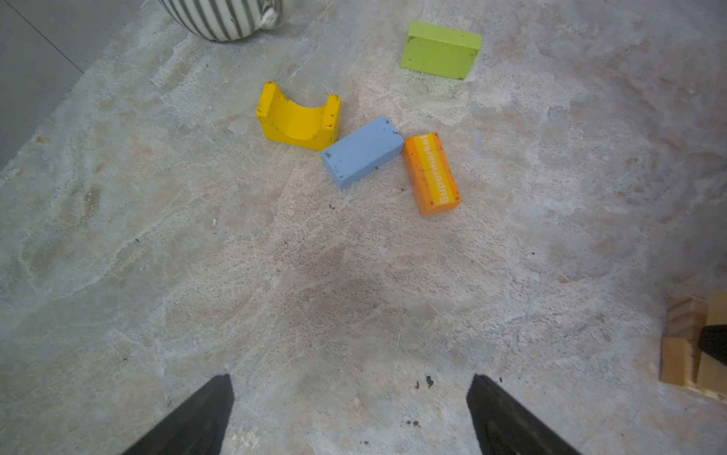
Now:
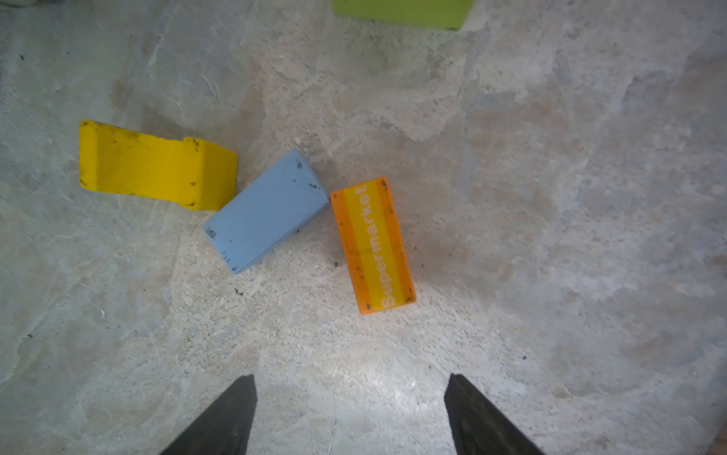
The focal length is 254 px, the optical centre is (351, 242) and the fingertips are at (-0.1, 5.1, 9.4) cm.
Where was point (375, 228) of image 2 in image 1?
[433, 157]
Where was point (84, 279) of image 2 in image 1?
[205, 195]
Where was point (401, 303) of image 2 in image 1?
[453, 201]
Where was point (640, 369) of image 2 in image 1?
[604, 260]
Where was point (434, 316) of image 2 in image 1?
[470, 224]
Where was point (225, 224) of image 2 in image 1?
[337, 150]
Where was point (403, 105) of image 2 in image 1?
[438, 108]
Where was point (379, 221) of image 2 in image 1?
[435, 153]
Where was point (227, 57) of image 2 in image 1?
[339, 78]
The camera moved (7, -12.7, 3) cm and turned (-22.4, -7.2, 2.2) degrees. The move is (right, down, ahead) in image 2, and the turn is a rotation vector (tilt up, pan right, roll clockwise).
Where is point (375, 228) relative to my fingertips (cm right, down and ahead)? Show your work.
Match in image 1: (433, 157)
Lens distortion: small
Corrected for the turn = (433, 157) rotated by (22.4, 7.2, -2.2) degrees = (492, 6)
Disparity in y = 6 - 228 = -222 px
Pixels from centre = 6 - 242 = -236 px
Depth = (focal length * move down - pixels from centre * move ahead) / disparity = (254 * (-12.7) - (-236) * 3) / (-222) = (-3225.8 - (-708)) / (-222) = -2517.8 / (-222) = 11.3 cm
Right of the camera = (x - centre x) * depth / focal length = (375 - 351) * 11.3 / 254 = 1.1 cm
Down from the camera = (y - centre y) * depth / focal length = (228 - 242) * 11.3 / 254 = -0.6 cm
Offset = (right, down, depth) - fingertips = (1.1, -0.6, 11.3) - (-0.1, 5.1, 9.4) = (1.2, -5.7, 1.9) cm
Between the fingers? no
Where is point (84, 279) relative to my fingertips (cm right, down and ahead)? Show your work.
Match in image 1: (205, 195)
Lens distortion: small
Corrected for the turn = (205, 195) rotated by (22.4, 7.2, -2.2) degrees = (222, 92)
Disparity in y = 92 - 279 = -187 px
Pixels from centre = 92 - 242 = -150 px
Depth = (focal length * move down - pixels from centre * move ahead) / disparity = (254 * (-12.7) - (-150) * 3) / (-187) = (-3225.8 - (-450)) / (-187) = -2775.8 / (-187) = 14.8 cm
Right of the camera ~ -15.6 cm
Down from the camera ~ 2.0 cm
Offset = (right, down, depth) - fingertips = (-15.6, 2.0, 14.8) - (-0.1, 5.1, 9.4) = (-15.5, -3.1, 5.4) cm
Between the fingers? no
